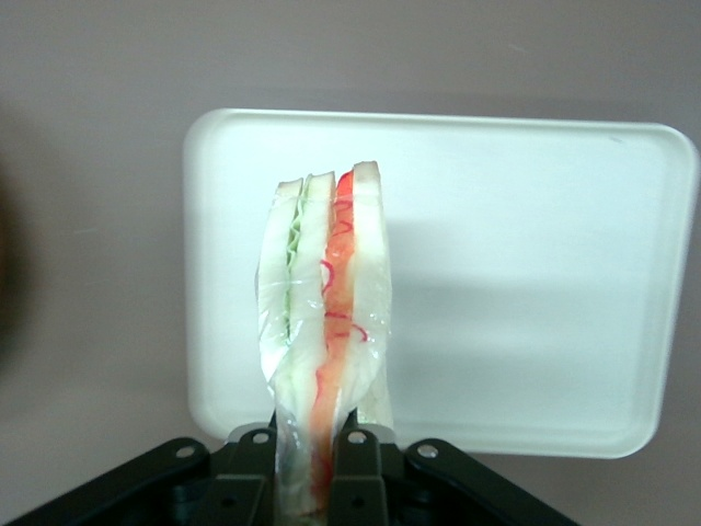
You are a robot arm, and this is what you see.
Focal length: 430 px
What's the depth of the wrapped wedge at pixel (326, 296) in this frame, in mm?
Maybe 140 millimeters.

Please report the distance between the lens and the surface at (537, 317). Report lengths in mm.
About 346 millimeters from the camera.

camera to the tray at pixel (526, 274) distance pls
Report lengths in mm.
It's roughly 341 millimeters from the lens.

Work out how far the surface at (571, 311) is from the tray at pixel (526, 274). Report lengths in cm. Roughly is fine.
Looks like 5 centimeters.

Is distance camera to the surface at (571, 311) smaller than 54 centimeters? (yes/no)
Yes

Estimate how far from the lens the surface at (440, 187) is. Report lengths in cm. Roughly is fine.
Looks like 33 centimeters.

